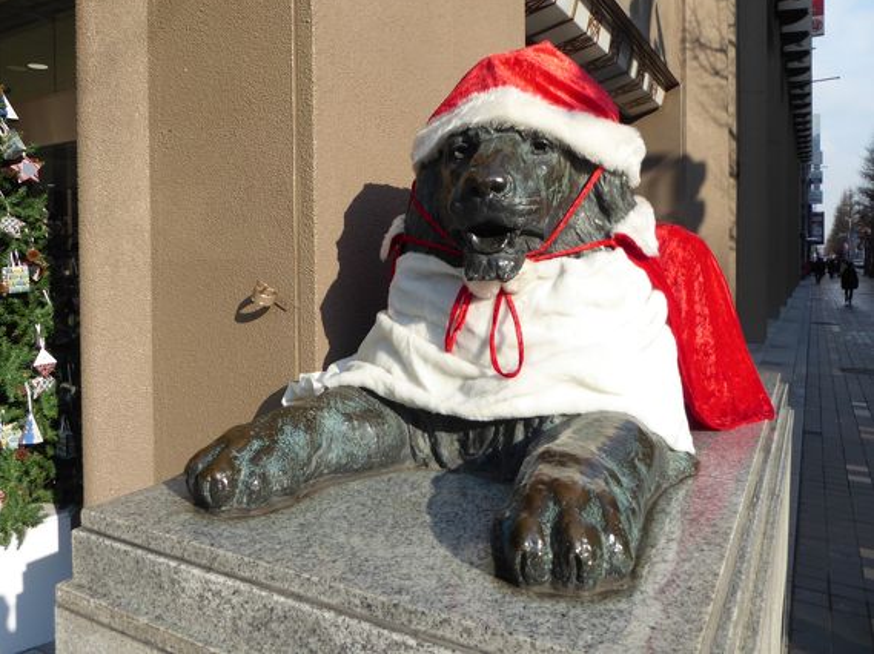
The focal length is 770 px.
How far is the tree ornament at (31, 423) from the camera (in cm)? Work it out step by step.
Opposite edges: (30, 384), (25, 446)
Physical span ≈ 30.7 cm
Span in the image = sqrt((30 - 25)^2 + (446 - 384)^2) = 62 px
Depth = focal length * physical span / span in the image = 770 * 30.7 / 62 = 381.3 cm
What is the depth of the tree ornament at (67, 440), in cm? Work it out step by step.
Opposite edges: (64, 415), (64, 460)
Physical span ≈ 23.3 cm
Span in the image = 460 - 415 = 45 px
Depth = focal length * physical span / span in the image = 770 * 23.3 / 45 = 398.7 cm
